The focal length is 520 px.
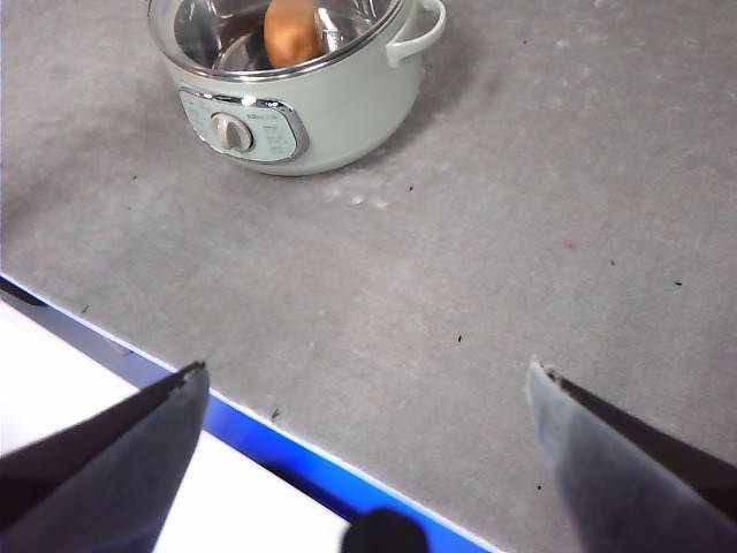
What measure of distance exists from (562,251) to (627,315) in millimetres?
74

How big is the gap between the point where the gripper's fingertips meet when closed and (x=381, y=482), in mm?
278

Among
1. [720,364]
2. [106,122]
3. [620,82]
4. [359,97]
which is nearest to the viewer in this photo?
[720,364]

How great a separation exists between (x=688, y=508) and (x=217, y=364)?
40.8 centimetres

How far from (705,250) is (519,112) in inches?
8.67

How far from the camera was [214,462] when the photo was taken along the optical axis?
411 millimetres

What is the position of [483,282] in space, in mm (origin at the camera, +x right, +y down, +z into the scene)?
(92, 7, 451)

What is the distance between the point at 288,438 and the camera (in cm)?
40.9

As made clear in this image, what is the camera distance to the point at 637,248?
0.448 m

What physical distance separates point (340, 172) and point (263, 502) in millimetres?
312

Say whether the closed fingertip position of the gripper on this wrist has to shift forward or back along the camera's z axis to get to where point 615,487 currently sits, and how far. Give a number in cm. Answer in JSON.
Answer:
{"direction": "back", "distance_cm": 3.7}

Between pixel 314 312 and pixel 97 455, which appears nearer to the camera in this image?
pixel 97 455

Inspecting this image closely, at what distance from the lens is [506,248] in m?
0.464

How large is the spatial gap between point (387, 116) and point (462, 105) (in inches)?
4.11

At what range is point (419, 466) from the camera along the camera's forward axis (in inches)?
15.08

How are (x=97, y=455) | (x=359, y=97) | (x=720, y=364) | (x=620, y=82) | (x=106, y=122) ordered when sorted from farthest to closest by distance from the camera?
(x=106, y=122)
(x=620, y=82)
(x=359, y=97)
(x=720, y=364)
(x=97, y=455)

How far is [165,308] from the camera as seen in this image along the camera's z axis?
47.3 cm

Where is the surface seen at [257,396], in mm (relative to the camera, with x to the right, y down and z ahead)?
(-98, 99, 423)

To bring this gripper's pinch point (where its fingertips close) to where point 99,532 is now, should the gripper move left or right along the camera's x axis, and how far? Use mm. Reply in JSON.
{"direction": "left", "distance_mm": 45}

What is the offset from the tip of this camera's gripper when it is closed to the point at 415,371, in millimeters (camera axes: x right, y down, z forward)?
(30, 52, 285)

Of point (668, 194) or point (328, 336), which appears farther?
point (668, 194)

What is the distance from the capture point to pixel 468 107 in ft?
1.811

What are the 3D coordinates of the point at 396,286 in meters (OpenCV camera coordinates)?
(0.017, 0.010, 0.458)

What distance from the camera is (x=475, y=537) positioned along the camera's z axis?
1.173 feet

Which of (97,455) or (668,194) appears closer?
(97,455)

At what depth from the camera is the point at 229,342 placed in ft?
1.475

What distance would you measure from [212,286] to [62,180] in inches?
9.30
